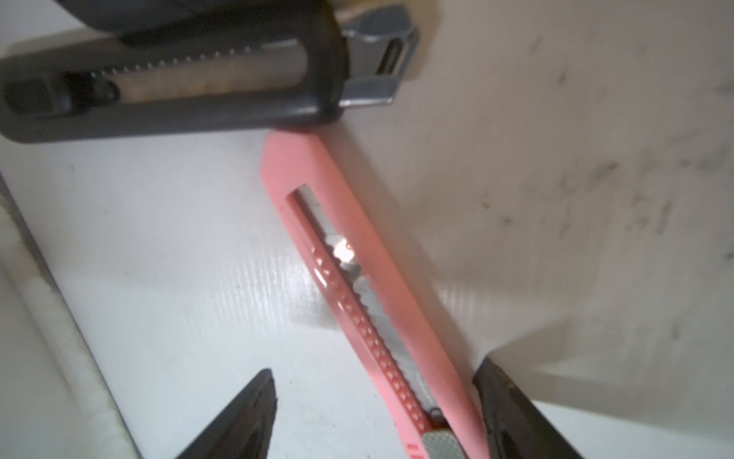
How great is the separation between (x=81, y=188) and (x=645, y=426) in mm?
218

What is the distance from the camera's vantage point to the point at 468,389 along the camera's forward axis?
97 mm

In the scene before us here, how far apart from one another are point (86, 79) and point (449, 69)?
0.11 meters

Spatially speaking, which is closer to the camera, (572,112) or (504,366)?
(572,112)

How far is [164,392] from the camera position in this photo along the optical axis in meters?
0.16

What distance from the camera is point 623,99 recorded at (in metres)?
0.06

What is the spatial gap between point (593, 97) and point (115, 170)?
153 millimetres

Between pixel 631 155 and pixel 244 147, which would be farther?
pixel 244 147

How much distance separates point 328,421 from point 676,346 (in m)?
0.12

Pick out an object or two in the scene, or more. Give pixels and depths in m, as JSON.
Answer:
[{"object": "black cutter", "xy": [163, 88], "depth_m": 0.086}, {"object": "pink art knife", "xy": [358, 285], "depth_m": 0.094}]

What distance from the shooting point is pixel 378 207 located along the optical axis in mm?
85

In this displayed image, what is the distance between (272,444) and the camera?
0.15 m

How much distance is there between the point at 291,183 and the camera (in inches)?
3.31

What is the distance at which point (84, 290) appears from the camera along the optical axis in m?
0.14

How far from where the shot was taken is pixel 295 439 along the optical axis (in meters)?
0.14

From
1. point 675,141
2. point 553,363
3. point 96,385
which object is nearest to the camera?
point 675,141

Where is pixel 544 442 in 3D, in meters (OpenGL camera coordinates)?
(0.042, -0.047, -0.066)

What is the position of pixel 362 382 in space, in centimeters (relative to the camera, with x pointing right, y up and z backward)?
(-0.2, -5.8, -11.2)
